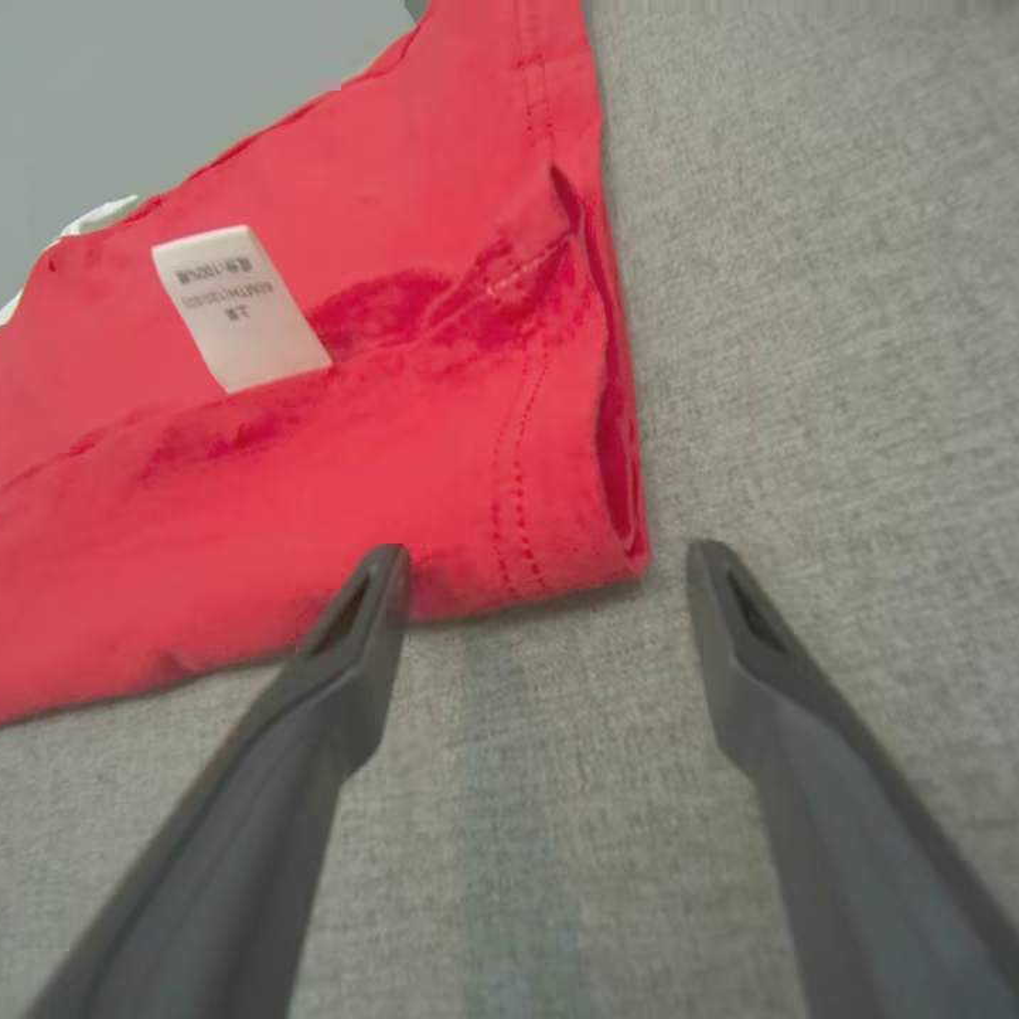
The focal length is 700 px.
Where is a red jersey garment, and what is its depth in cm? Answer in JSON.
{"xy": [324, 467], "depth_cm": 13.6}
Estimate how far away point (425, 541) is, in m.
0.111
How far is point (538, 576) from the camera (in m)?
0.102
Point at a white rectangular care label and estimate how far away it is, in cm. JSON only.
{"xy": [239, 303], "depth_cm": 13.2}
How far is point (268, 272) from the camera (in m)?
0.126
